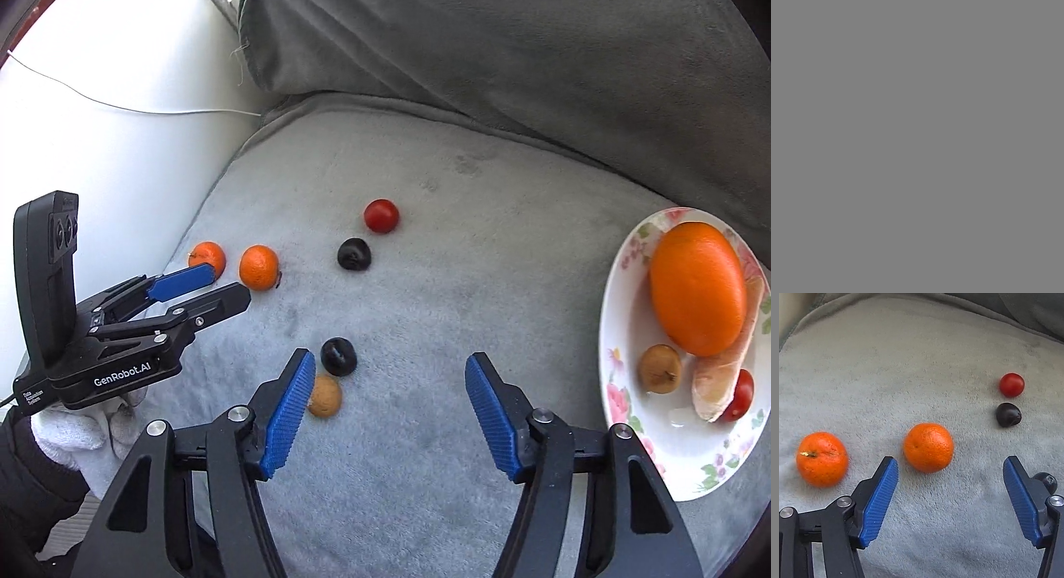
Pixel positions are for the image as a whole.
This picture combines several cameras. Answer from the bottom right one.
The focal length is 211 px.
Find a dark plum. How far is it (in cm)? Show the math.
Pixel: (1008, 414)
Edge pixels: (1003, 403), (1012, 426)
Apparent span = √((1012 − 1003)² + (426 − 403)²) = 25 px
Actual span ≈ 2.3 cm
Depth = focal length × actual span ÷ apparent span = 211 × 2.3 ÷ 25 = 19.4 cm
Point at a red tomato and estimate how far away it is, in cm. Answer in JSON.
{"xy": [1012, 384], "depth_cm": 20.0}
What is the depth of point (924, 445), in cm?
13.9
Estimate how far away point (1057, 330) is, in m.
0.273
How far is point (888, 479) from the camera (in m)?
0.100
